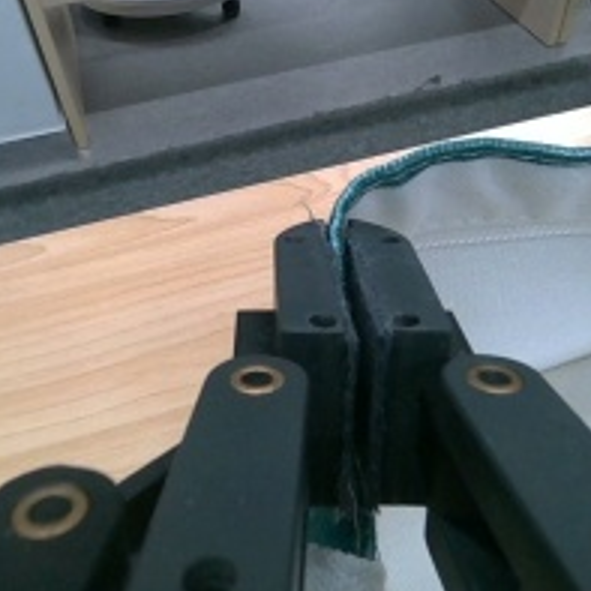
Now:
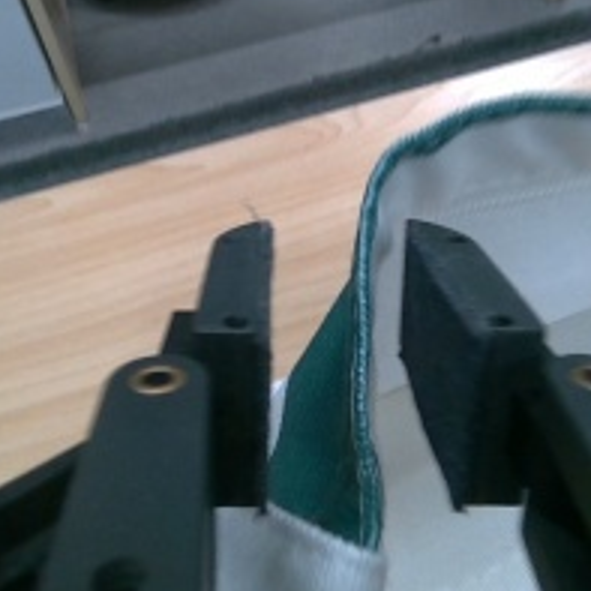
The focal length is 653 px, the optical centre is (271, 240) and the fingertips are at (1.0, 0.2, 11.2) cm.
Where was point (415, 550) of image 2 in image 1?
out of view
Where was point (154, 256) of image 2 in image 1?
[140, 308]
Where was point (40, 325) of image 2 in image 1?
[27, 373]
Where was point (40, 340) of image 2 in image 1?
[26, 388]
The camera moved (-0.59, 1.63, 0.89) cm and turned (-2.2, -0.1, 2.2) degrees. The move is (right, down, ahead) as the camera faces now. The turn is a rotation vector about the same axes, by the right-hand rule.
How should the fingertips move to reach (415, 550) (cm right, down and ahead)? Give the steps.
In image 1: out of view, so can't triangulate
Depth by eye ≈ 21.5 cm
Right of the camera = (x - centre x) × depth / focal length = (415 - 271) × 21.5 / 653 = 4.7 cm
Down from the camera = (y - centre y) × depth / focal length = (550 - 240) × 21.5 / 653 = 10.2 cm
From the fingertips = (right, down, depth) - fingertips = (4.7, 10.2, 21.5) - (1.0, 0.2, 11.2) = (3.7, 10.0, 10.3) cm
Would closing now pinch that exact spot? no
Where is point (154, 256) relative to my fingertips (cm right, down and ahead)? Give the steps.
In image 1: (140, 308)
Lens distortion: small
Without the rotation = (140, 308) rotated by (2.2, 0.1, -2.2) degrees = (144, 288)
Disparity in y = 288 - 256 = 32 px
Pixels from centre = 288 - 240 = 48 px
Depth = (focal length × move down - pixels from centre × move ahead) / disparity = (653 × 1.63 - 48 × 0.89) / 32 = (1064.39 - 42.72) / 32 = 1021.67 / 32 = 31.9 cm
Right of the camera = (x - centre x) × depth / focal length = (154 - 271) × 31.9 / 653 = -5.7 cm
Down from the camera = (y - centre y) × depth / focal length = (256 - 240) × 31.9 / 653 = 0.8 cm
From the fingertips = (right, down, depth) - fingertips = (-5.7, 0.8, 31.9) - (1.0, 0.2, 11.2) = (-6.7, 0.6, 20.7) cm
Would closing now pinch that exact spot? no
